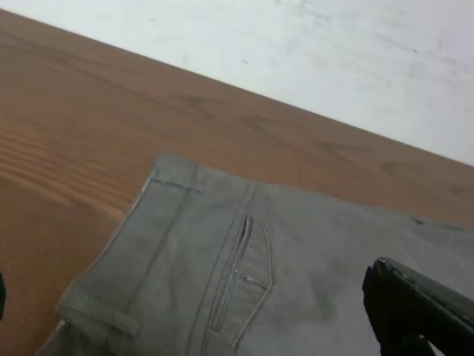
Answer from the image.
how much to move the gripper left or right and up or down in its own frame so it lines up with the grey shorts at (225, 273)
0.032 meters to the right and 0.151 meters down
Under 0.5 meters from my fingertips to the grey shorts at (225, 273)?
Yes
